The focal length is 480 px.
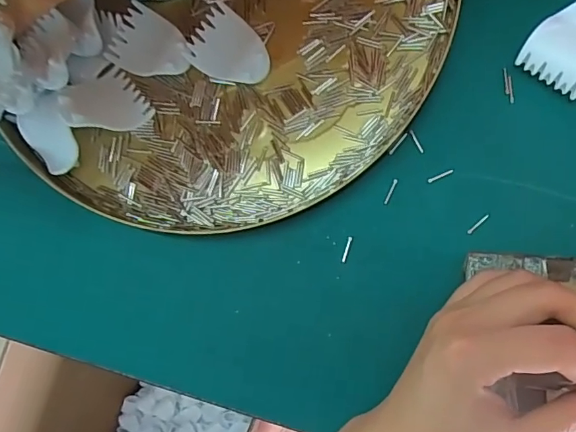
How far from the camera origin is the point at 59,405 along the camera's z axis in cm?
85.6

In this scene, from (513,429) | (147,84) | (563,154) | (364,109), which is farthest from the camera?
(147,84)

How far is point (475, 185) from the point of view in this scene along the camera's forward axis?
0.268m

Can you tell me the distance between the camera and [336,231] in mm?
287

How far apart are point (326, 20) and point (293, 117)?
0.062 m

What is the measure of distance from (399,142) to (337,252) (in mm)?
75

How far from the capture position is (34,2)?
340mm

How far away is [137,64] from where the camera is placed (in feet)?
1.100

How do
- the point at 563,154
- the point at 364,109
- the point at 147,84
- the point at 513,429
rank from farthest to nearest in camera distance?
1. the point at 147,84
2. the point at 364,109
3. the point at 563,154
4. the point at 513,429

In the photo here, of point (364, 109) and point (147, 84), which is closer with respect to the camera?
point (364, 109)

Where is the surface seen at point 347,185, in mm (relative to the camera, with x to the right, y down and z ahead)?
(36, -17, 288)

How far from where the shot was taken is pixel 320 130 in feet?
0.979

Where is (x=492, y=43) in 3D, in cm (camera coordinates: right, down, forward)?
(11.8, -9.8, 27.2)

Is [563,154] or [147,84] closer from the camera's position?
[563,154]

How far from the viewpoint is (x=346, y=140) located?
0.293 m

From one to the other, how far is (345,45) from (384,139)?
62 millimetres

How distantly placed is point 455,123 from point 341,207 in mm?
83

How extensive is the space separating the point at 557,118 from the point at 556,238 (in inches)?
2.68

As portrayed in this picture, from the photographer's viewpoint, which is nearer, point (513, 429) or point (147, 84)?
point (513, 429)

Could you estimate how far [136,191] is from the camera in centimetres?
32.4

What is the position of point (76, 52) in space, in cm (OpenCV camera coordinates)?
(-12.6, -9.8, 33.8)

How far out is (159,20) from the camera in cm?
33.5

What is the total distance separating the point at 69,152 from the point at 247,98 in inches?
4.49
